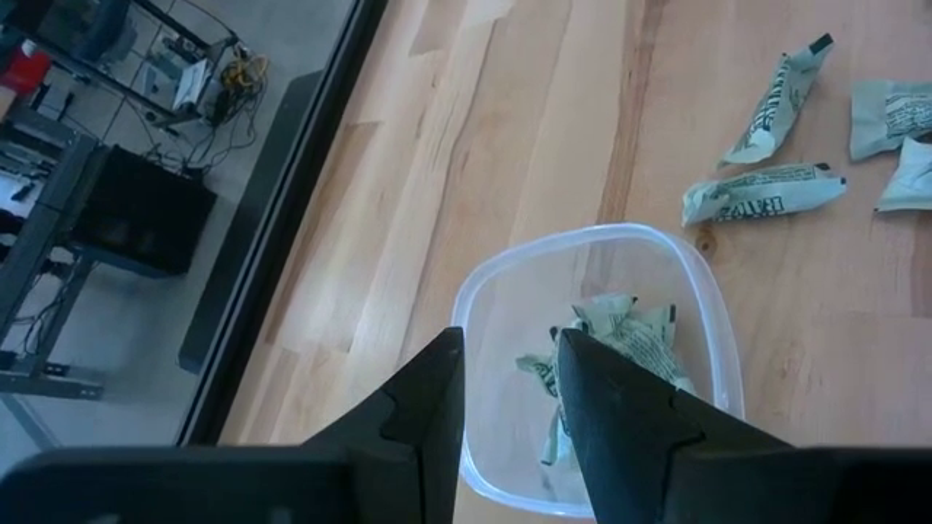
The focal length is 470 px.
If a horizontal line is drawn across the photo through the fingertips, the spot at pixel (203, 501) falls below it.
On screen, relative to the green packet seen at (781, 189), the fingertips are lower.
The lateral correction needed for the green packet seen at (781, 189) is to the right.
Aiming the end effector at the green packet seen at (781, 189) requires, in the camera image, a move up.
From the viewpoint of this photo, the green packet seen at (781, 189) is 16.7 centimeters away.
